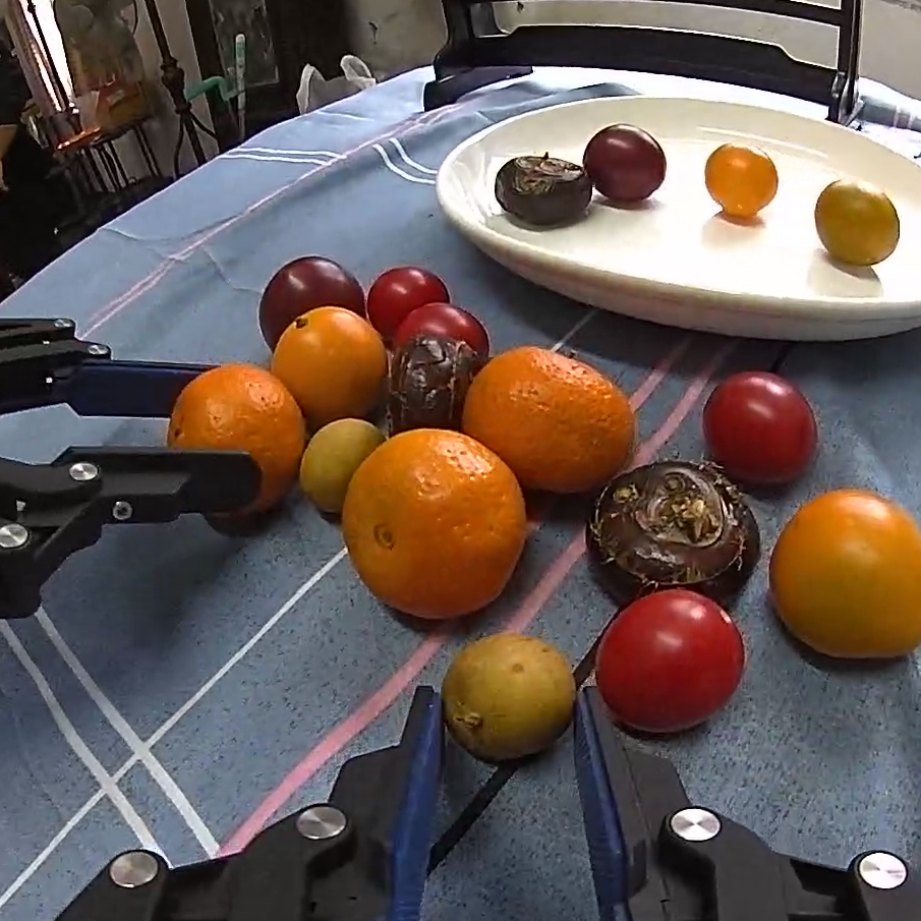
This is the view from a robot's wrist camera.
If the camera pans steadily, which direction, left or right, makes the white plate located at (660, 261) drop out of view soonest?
left
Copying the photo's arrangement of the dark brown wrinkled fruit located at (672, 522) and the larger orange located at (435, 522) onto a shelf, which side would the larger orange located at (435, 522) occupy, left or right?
left
